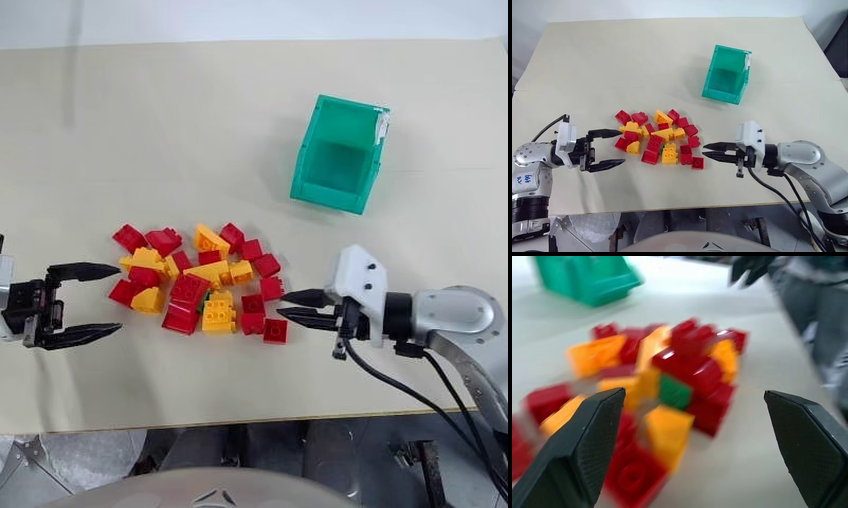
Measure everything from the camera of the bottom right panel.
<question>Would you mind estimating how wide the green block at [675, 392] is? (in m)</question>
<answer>0.029</answer>
